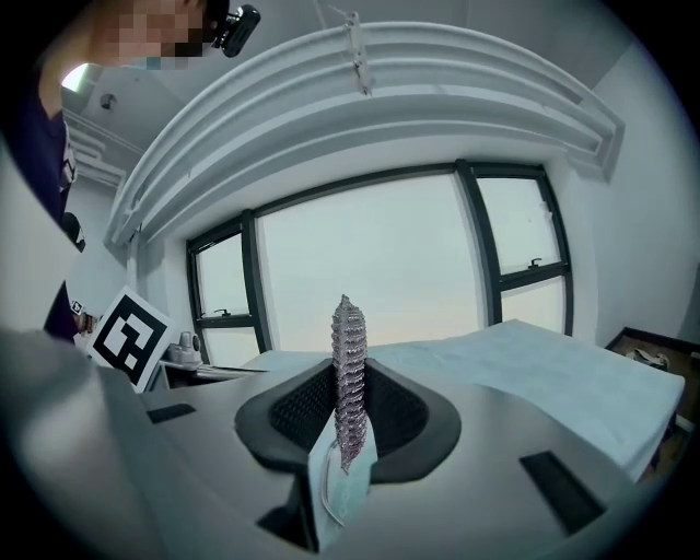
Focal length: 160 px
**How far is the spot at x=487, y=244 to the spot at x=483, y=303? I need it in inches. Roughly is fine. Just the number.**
16

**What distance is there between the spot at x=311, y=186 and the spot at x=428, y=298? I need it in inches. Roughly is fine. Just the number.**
45

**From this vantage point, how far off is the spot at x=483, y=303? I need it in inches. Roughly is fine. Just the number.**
37

